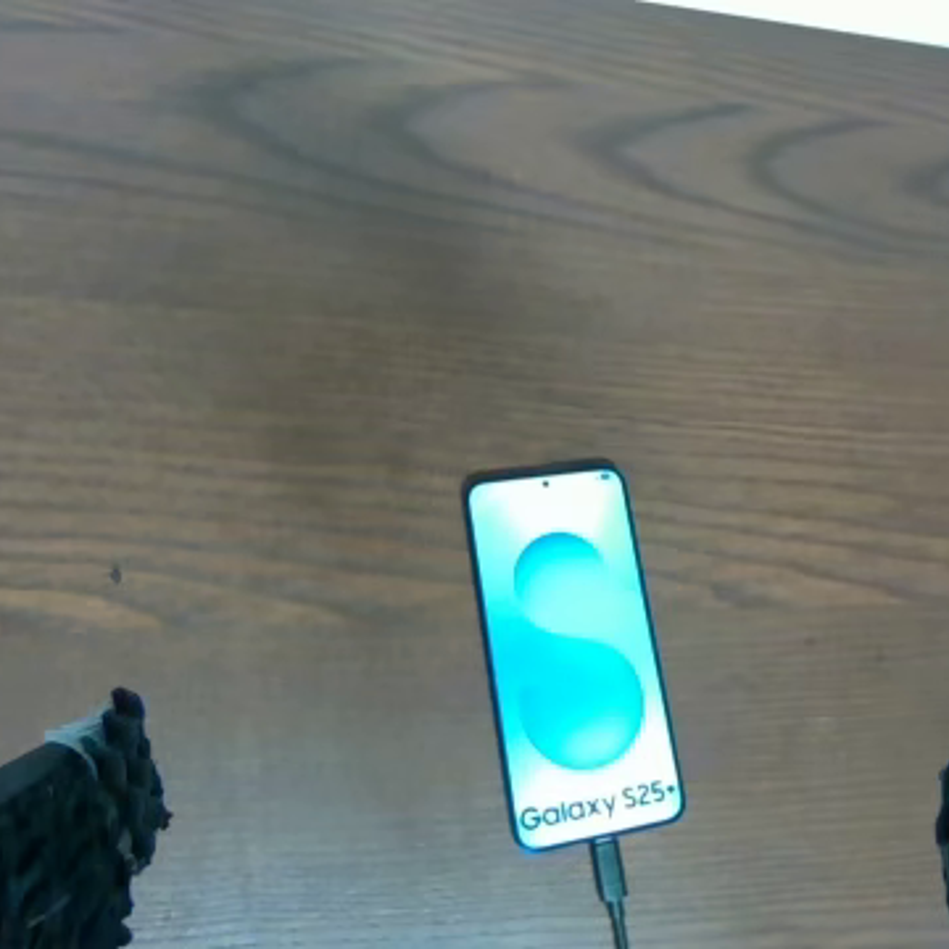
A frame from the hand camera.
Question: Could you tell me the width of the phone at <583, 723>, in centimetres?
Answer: roughly 7.3 centimeters

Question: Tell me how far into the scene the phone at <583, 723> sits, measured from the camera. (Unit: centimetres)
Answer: roughly 36.2 centimeters

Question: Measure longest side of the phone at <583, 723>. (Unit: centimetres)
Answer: roughly 15.8 centimeters

